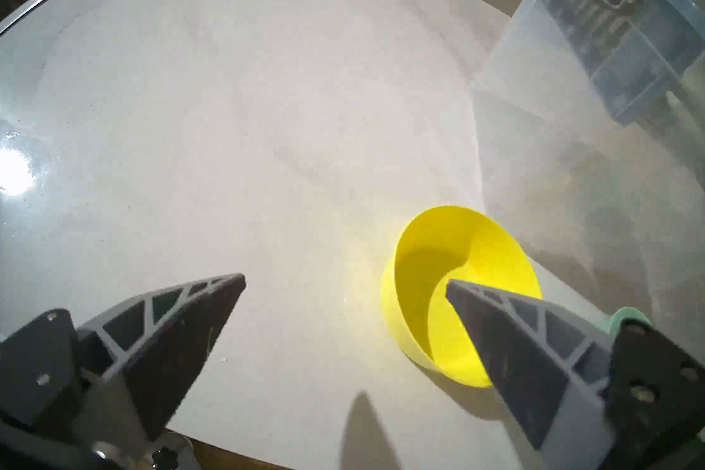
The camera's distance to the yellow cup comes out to 9.5 inches.
